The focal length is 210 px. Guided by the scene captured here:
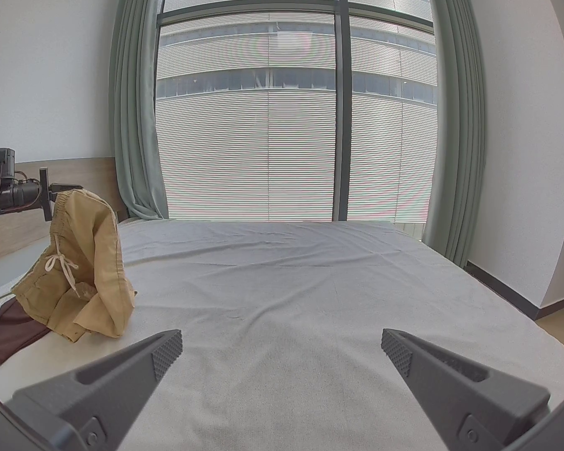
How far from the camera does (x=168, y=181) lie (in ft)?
4.876

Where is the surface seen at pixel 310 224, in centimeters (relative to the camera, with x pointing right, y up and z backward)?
(18.1, 0.9, -138.2)

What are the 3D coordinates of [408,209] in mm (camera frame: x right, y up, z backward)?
(943, 115, -1463)

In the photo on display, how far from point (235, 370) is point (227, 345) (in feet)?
0.234

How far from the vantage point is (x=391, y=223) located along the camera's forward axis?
4.655ft

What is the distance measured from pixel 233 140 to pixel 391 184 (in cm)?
117.0

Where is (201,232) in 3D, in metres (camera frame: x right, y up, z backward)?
(-0.461, -0.042, -1.195)

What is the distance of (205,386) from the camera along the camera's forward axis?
33.5cm

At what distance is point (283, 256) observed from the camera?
2.965ft

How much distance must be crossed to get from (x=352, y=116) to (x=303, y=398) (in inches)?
59.75

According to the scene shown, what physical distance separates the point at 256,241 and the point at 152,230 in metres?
0.680

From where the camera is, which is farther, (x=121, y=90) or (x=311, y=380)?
(x=121, y=90)

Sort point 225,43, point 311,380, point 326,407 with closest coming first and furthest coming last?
point 326,407, point 311,380, point 225,43

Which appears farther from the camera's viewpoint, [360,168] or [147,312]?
[360,168]

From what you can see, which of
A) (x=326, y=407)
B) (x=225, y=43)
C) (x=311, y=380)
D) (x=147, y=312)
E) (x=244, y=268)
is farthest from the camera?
(x=225, y=43)

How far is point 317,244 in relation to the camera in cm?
103.8

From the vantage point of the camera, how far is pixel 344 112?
4.259 feet

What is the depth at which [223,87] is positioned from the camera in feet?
4.370

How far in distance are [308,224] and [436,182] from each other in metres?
0.978

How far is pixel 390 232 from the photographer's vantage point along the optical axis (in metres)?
1.210

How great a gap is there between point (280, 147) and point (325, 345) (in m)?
1.316

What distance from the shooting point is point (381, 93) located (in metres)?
1.277

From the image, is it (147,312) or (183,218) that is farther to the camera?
(183,218)
